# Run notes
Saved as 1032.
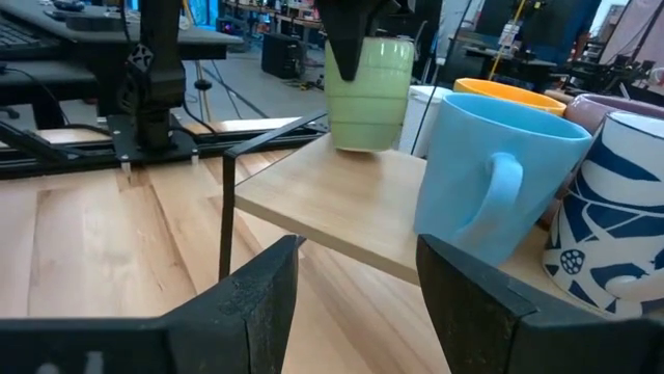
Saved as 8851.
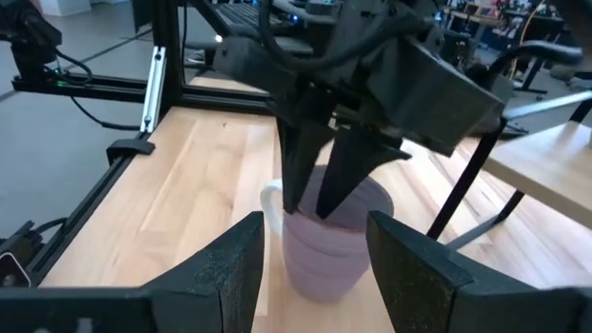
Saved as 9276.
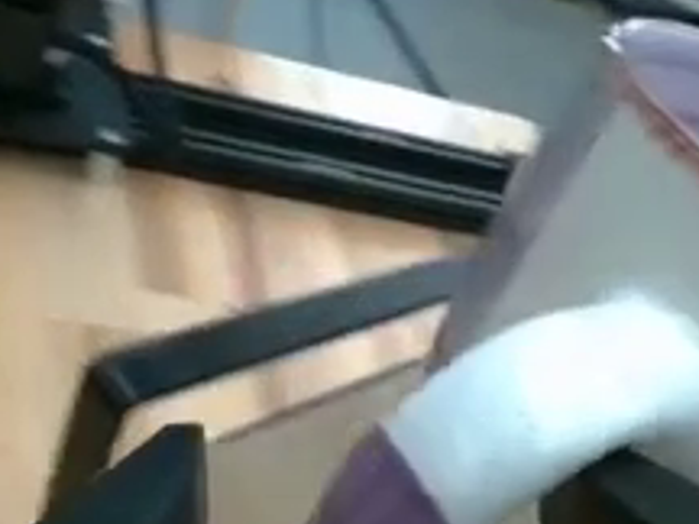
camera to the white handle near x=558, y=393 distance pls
0.10 m
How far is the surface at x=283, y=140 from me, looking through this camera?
0.61 m
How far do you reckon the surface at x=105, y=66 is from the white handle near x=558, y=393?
0.50 m
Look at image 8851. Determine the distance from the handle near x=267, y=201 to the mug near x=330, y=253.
0.10 m
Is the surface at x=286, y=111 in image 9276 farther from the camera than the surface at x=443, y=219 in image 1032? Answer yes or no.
Yes
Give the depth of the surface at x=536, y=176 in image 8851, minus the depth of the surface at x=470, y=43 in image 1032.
-2.72 m
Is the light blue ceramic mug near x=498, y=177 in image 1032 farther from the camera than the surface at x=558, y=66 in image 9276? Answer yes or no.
No
